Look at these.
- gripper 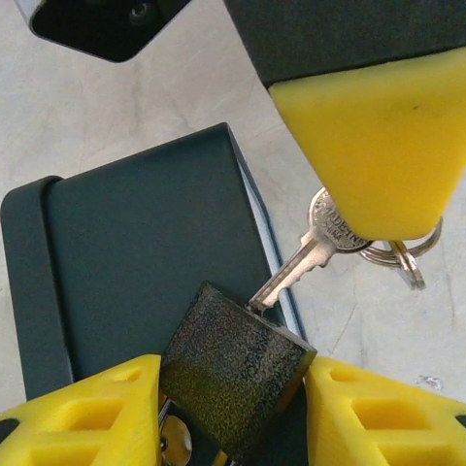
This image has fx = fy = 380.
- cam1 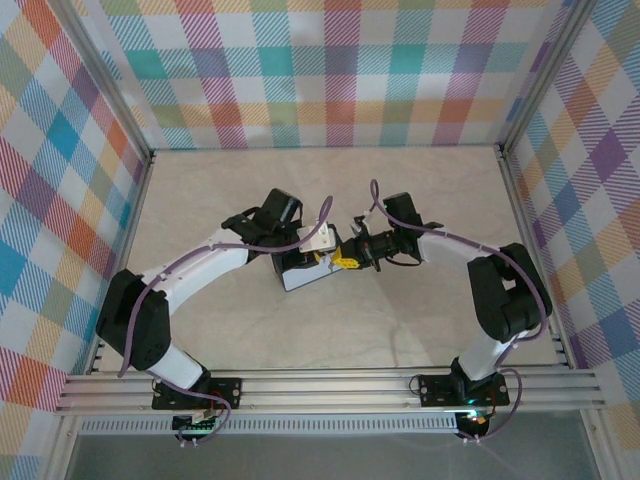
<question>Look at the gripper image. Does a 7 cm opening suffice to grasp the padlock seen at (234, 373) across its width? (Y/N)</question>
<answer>Y.</answer>
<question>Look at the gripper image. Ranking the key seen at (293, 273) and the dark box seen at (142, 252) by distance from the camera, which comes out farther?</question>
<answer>The dark box.</answer>
